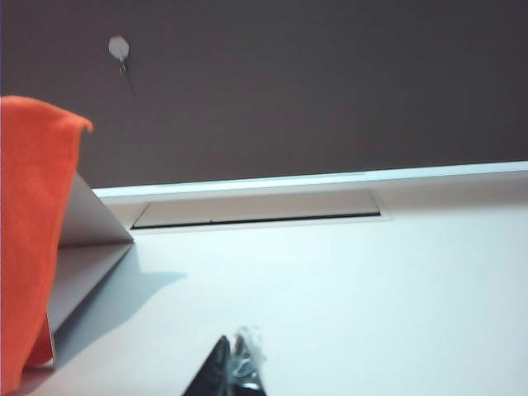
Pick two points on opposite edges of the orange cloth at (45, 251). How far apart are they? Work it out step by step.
Physical span: about 21.9 cm
Edges: (45, 103), (45, 358)
Span in the image = 358 - 103 = 255 px
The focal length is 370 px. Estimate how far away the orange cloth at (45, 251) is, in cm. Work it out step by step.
Depth = focal length * physical span / span in the image = 370 * 21.9 / 255 = 31.8 cm
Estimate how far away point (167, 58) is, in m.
0.576
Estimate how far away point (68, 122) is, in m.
0.309
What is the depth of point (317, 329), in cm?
34.8
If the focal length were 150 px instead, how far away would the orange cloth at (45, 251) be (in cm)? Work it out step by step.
Depth = focal length * physical span / span in the image = 150 * 21.9 / 255 = 12.9 cm
